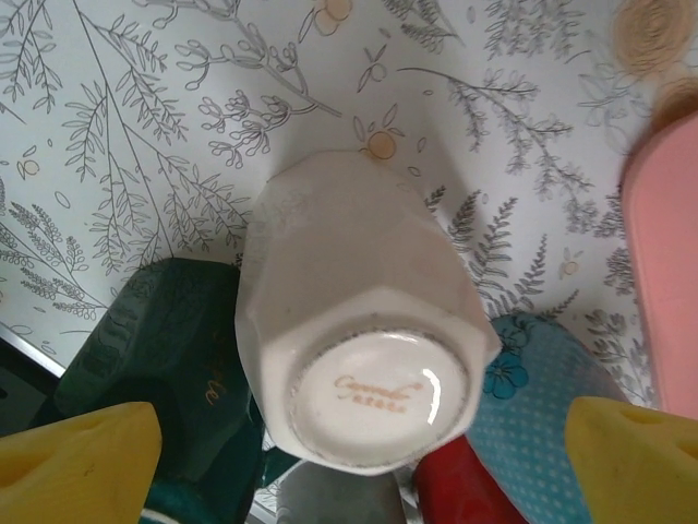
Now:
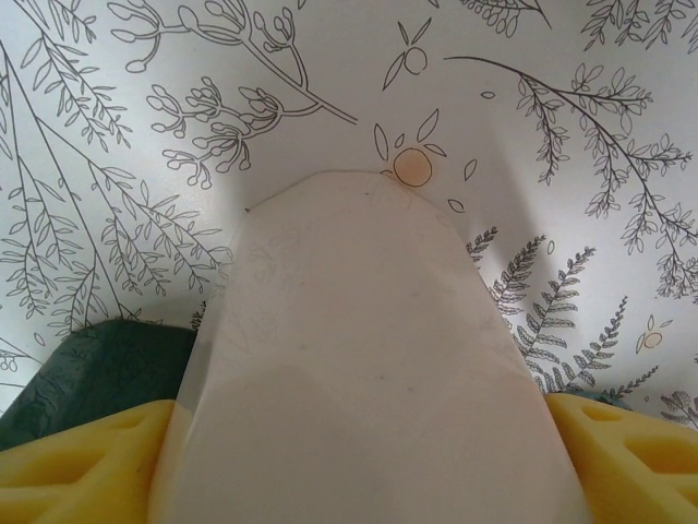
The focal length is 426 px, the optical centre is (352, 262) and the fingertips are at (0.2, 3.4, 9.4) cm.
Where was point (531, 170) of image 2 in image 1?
[464, 143]
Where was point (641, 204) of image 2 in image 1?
[544, 163]
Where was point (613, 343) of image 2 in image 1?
[542, 272]
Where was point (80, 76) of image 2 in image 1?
[154, 94]
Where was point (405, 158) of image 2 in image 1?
[376, 139]
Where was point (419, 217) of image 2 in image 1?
[390, 180]
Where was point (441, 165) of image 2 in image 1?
[401, 142]
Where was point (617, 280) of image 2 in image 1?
[536, 221]
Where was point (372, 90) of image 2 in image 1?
[350, 93]
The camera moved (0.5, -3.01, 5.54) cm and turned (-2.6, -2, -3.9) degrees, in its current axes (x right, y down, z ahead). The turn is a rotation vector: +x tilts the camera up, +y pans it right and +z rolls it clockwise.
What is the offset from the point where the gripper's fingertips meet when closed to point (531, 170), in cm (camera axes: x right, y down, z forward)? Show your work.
Same point in image 1: (464, 143)
Lens distortion: small
With the camera's turn undone = (464, 143) rotated by (2.6, 2, 3.9) degrees = (490, 129)
Parallax in x = 490 - 531 = -41 px
Pixels from centre = 490 - 352 = 138 px
Depth = (focal length · move right - pixels from centre · move ahead) / parallax = (426 · 0.5 - 138 · 5.54) / (-41) = (213 - 764.52) / (-41) = -551.52 / (-41) = 13.5 cm
Right of the camera = (x - centre x) · depth / focal length = (531 - 352) · 13.5 / 426 = 5.7 cm
Down from the camera = (y - centre y) · depth / focal length = (170 - 262) · 13.5 / 426 = -2.9 cm
Offset = (right, down, depth) - fingertips = (5.7, -2.9, 13.5) - (0.2, 3.4, 9.4) = (5.5, -6.3, 4.1) cm
Is that point where the fingertips would close? no
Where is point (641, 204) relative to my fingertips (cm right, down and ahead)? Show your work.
Same point in image 1: (544, 163)
Lens distortion: small
With the camera's turn undone = (544, 163) rotated by (2.6, 2, 3.9) degrees = (572, 155)
Parallax in x = 572 - 641 = -69 px
Pixels from centre = 572 - 352 = 220 px
Depth = (focal length · move right - pixels from centre · move ahead) / parallax = (426 · 0.5 - 220 · 5.54) / (-69) = (213 - 1218.8) / (-69) = -1005.8 / (-69) = 14.6 cm
Right of the camera = (x - centre x) · depth / focal length = (641 - 352) · 14.6 / 426 = 9.9 cm
Down from the camera = (y - centre y) · depth / focal length = (204 - 262) · 14.6 / 426 = -2.0 cm
Offset = (right, down, depth) - fingertips = (9.9, -2.0, 14.6) - (0.2, 3.4, 9.4) = (9.7, -5.4, 5.2) cm
Is that point where the fingertips would close? no
